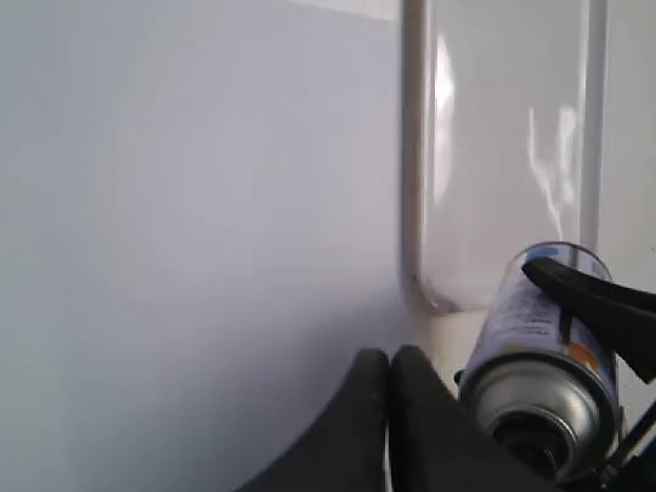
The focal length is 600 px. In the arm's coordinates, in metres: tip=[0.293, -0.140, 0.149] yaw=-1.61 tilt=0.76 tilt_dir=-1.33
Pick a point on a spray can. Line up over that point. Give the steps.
Spray can: at (543, 356)
Spot straight below the gripper: (110, 283)
Error right in the picture ~ 0.100 m
Error up in the picture ~ -0.019 m
Picture right, in the arm's axes = (cos(yaw), sin(yaw)) = (cos(-1.61), sin(-1.61)) = (-0.039, -0.999)
Picture up, in the arm's axes = (-sin(yaw), cos(yaw)) = (0.999, -0.039)
Move = error right * picture right + error up * picture up = 0.100 * (-0.039, -0.999) + (-0.019) * (0.999, -0.039) = (-0.023, -0.099) m
Goal = tip + move = (0.293, -0.140) + (-0.023, -0.099) = (0.270, -0.239) m
Distance to move = sqrt((-0.023)**2 + (-0.099)**2) = 0.102 m
Already lined up (within 0.02 m)? 0.102 >= 0.02, so no
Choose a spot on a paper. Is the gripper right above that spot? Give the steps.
Paper: at (182, 235)
Spot straight below the gripper: (110, 283)
Error right in the picture ~ 0.030 m
Error up in the picture ~ 0.016 m
Picture right, in the arm's axes = (cos(yaw), sin(yaw)) = (cos(-1.61), sin(-1.61)) = (-0.039, -0.999)
Picture up, in the arm's axes = (-sin(yaw), cos(yaw)) = (0.999, -0.039)
Move = error right * picture right + error up * picture up = 0.030 * (-0.039, -0.999) + 0.016 * (0.999, -0.039) = (0.015, -0.031) m
Goal = tip + move = (0.293, -0.140) + (0.015, -0.031) = (0.308, -0.171) m
Distance to move = sqrt(0.015**2 + (-0.031)**2) = 0.034 m
Lined up (within 0.02 m)? 0.034 >= 0.02, so no
